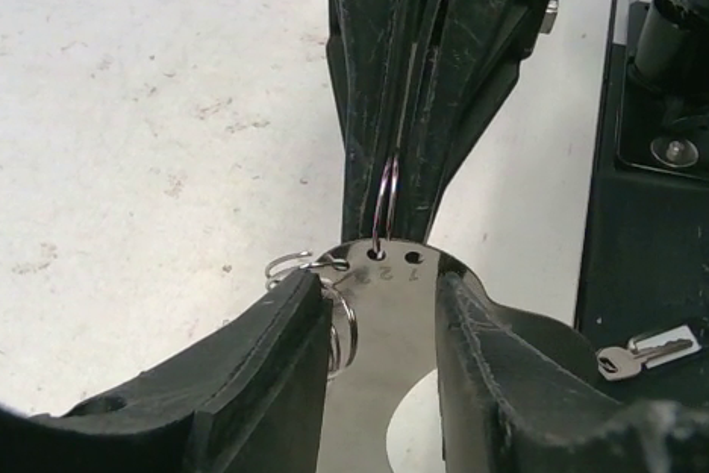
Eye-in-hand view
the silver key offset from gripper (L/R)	Right by 11.7 cm
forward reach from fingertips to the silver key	6.8 cm
